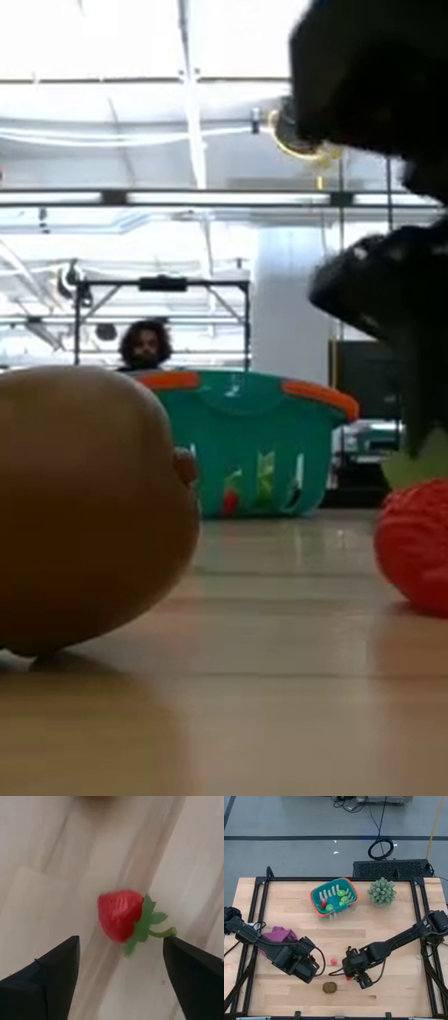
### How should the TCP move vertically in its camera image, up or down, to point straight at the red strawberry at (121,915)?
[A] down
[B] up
[B] up

